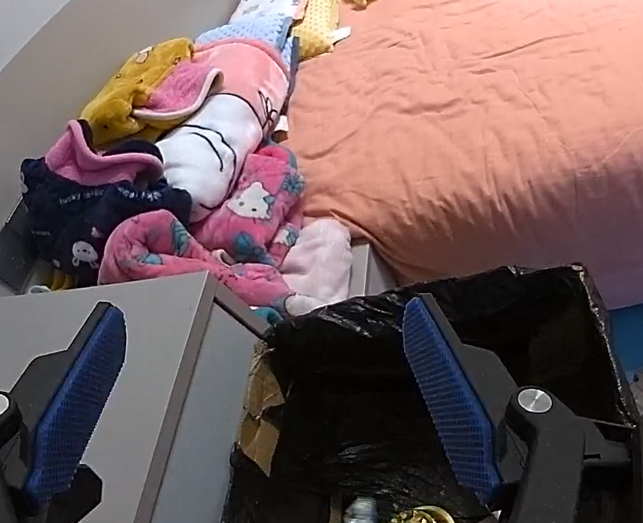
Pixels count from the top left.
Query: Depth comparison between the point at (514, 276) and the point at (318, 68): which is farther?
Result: The point at (318, 68).
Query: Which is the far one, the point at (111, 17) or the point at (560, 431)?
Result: The point at (111, 17).
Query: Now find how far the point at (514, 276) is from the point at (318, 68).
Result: 0.897 m.
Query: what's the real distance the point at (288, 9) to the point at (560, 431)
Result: 1.328 m.
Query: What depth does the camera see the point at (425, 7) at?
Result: 1.031 m.
